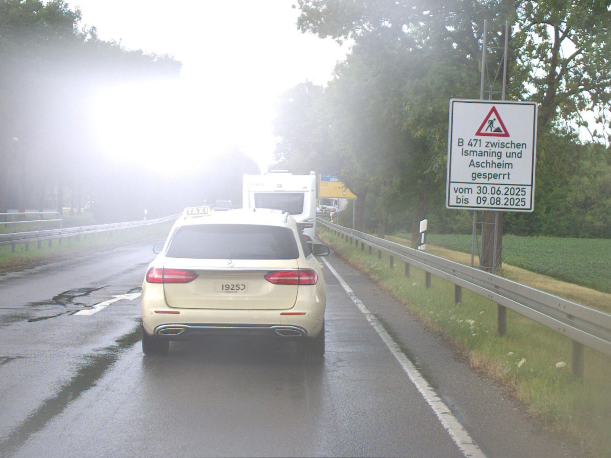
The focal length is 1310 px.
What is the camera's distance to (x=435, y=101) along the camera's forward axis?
3142 centimetres

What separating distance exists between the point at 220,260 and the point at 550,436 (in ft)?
14.1

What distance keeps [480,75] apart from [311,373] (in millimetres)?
22668

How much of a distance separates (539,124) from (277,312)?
18731 millimetres

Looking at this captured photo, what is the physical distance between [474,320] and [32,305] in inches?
276

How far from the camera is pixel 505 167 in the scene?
1175 inches

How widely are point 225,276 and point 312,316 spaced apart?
904mm

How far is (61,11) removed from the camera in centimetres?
7469

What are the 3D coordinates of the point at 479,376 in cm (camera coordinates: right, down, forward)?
(158, 133, 1192)

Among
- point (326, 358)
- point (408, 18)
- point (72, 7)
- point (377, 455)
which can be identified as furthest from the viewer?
point (72, 7)

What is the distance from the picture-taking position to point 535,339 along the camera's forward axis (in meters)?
15.0

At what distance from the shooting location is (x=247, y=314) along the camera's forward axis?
39.8ft

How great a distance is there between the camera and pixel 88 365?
40.7 feet

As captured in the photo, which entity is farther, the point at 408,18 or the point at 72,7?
the point at 72,7

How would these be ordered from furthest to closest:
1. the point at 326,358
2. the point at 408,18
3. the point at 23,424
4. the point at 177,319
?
the point at 408,18, the point at 326,358, the point at 177,319, the point at 23,424

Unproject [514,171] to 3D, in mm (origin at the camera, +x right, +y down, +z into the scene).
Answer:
(4763, -1299, 29842)

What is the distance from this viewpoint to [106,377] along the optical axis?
11.8m

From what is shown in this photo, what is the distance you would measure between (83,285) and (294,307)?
13.2m

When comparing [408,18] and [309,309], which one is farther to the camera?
[408,18]

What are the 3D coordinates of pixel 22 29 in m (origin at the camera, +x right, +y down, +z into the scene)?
(-14.11, -9.87, 65.10)

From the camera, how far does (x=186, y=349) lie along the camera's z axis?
12.1 m

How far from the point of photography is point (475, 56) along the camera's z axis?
37.4 metres
